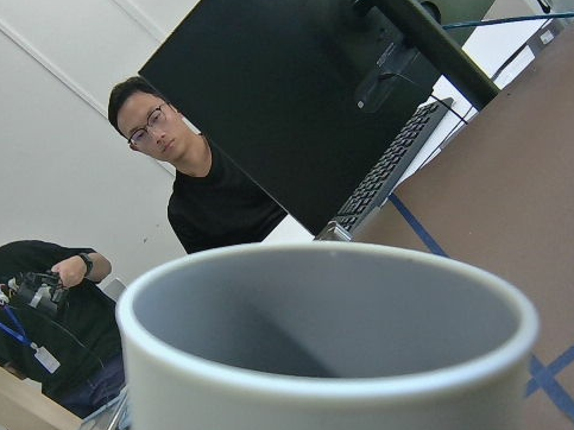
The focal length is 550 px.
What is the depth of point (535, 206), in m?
0.473
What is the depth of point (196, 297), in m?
0.146
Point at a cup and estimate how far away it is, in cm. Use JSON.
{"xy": [333, 419], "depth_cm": 8.8}
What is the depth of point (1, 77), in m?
2.418
